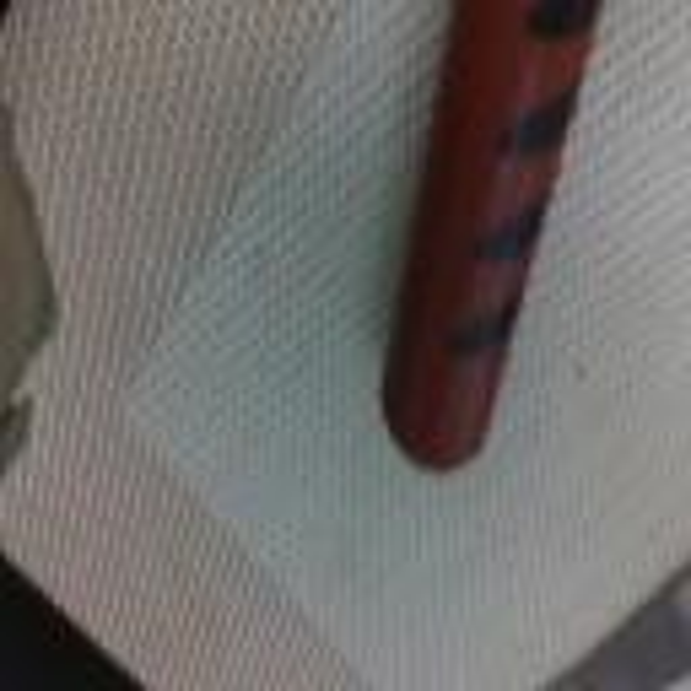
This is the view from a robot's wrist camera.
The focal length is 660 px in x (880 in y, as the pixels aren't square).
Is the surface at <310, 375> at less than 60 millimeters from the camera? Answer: nope
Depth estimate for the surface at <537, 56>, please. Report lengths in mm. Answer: 101
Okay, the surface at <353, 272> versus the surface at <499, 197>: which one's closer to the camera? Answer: surface at <499, 197>
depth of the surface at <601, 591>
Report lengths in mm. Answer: 170
